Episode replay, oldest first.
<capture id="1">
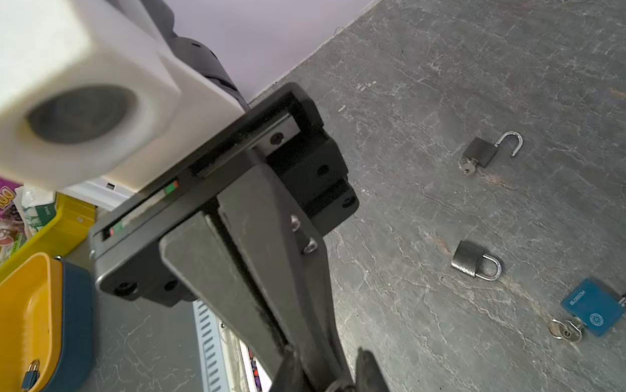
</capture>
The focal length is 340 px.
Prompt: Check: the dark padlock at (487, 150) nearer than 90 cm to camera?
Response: yes

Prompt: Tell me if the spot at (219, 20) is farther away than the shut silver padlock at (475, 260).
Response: yes

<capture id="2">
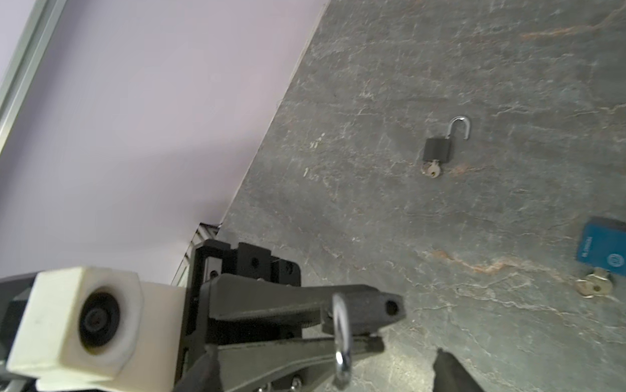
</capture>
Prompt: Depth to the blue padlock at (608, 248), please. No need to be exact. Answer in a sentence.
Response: The blue padlock at (608, 248) is at a depth of 29 cm.

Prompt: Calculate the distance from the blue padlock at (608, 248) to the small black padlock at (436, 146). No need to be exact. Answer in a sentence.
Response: A straight line from the blue padlock at (608, 248) to the small black padlock at (436, 146) would be 20 cm long.

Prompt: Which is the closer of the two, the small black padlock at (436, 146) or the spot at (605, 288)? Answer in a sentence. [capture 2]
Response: Between the small black padlock at (436, 146) and the spot at (605, 288), the one that comes first in depth is the spot at (605, 288).

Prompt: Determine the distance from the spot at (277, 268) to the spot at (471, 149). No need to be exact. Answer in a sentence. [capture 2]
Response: The segment joining the spot at (277, 268) and the spot at (471, 149) has a length of 30 cm.

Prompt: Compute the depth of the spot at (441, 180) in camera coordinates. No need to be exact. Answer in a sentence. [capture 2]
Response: Along the camera's viewing axis, the spot at (441, 180) is 42 cm out.

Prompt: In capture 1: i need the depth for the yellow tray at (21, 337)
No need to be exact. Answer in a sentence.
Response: The distance between the lens and the yellow tray at (21, 337) is 69 cm.

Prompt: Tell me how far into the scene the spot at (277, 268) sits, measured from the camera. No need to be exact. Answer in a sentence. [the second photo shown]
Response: The spot at (277, 268) lies at roughly 22 cm from the camera.

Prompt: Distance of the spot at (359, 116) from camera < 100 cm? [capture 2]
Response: yes

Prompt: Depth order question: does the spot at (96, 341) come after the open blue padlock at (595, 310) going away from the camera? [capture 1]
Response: yes

